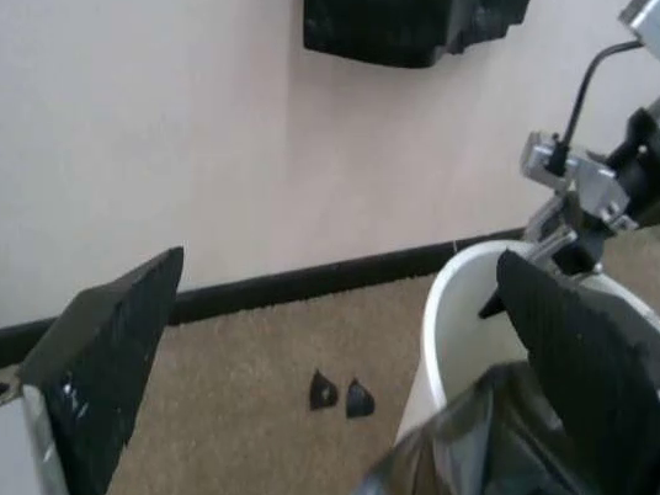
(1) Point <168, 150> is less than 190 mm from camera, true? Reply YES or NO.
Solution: NO
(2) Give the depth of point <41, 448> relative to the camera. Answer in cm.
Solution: 6.1
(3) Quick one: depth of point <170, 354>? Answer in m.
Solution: 0.582
